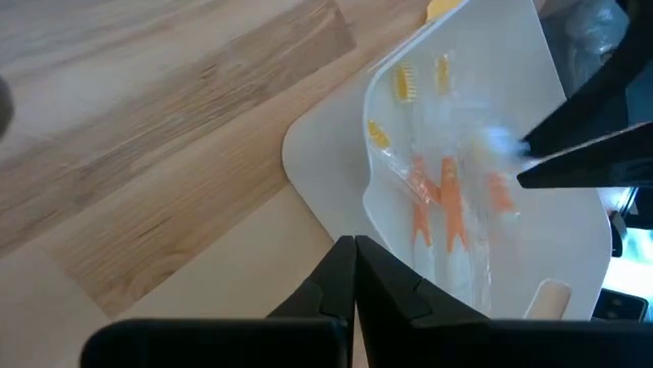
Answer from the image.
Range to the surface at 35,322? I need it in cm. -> 12.5 cm
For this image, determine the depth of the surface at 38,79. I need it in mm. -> 127 mm
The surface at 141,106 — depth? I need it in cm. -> 14.6 cm
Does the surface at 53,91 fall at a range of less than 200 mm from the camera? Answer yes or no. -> Yes
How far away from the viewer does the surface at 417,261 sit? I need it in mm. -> 228 mm
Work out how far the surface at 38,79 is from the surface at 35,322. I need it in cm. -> 9.3 cm
